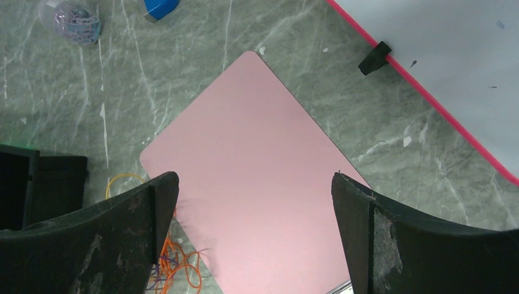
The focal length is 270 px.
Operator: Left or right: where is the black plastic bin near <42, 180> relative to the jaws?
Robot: left
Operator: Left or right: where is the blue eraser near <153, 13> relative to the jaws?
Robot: left
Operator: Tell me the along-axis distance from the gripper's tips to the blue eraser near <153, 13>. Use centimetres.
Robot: 28.8 centimetres
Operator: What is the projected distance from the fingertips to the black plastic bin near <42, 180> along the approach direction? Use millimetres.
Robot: 102 millimetres
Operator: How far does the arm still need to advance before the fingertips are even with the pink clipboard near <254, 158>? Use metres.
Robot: 0.113 metres
